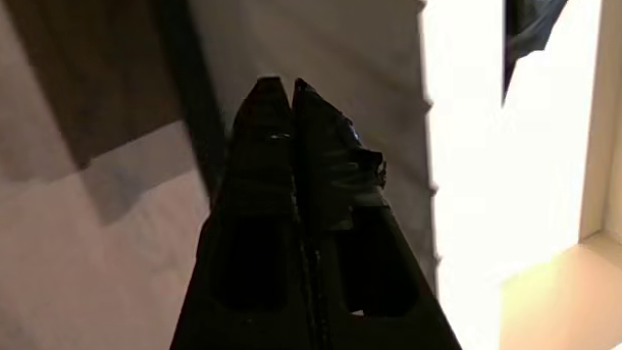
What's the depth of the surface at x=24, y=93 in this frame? 0.502 m
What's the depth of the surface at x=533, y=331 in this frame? 0.389 m
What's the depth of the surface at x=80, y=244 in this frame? 0.599 m
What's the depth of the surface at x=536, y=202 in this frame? 0.387 m
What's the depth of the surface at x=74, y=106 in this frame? 0.529 m
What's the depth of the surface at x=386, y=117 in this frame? 0.138 m
